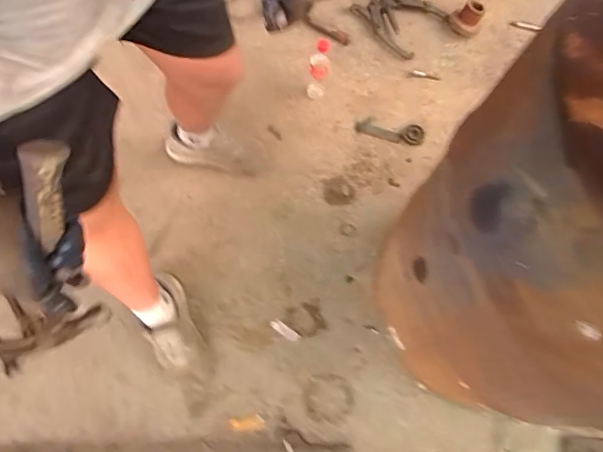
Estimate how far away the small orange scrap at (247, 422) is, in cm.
102.0
